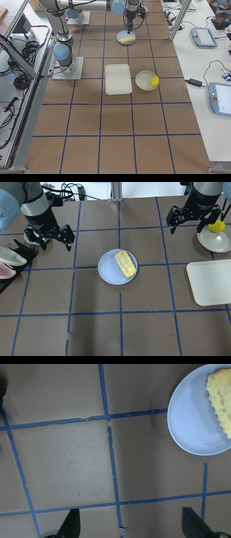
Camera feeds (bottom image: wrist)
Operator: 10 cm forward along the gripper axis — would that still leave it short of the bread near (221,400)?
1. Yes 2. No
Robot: 1
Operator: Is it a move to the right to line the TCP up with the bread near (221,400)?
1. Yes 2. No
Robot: 1
